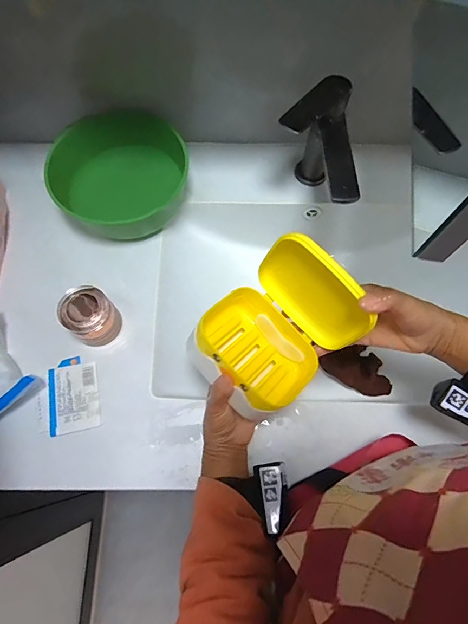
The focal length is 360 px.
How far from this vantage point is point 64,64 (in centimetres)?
53.1

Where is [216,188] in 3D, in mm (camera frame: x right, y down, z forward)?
(-28, -204, 600)

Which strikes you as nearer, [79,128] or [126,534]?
[79,128]

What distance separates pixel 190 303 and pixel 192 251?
0.287ft

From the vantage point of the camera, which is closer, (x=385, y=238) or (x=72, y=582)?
(x=385, y=238)

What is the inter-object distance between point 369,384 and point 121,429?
0.379m

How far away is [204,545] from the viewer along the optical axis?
13.68 inches

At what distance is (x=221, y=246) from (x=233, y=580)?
463mm

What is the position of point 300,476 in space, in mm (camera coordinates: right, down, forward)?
(80, 198, 437)

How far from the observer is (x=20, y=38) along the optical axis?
0.497 metres

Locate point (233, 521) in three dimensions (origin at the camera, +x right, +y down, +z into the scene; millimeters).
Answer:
(0, 207, 358)

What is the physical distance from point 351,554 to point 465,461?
0.338 feet

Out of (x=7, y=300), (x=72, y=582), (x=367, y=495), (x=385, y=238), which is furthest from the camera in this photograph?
(x=72, y=582)

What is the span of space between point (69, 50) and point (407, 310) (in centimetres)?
57.1

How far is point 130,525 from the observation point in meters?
1.238

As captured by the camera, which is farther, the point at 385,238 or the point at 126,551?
the point at 126,551

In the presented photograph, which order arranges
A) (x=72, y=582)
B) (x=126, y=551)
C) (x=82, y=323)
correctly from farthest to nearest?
(x=126, y=551)
(x=72, y=582)
(x=82, y=323)

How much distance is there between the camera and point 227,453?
0.413 m

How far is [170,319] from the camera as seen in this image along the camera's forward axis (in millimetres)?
536

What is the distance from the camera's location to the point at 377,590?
0.605 ft

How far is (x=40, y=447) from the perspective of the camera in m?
0.443

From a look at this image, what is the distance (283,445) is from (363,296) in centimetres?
22.5

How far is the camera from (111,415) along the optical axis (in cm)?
46.7
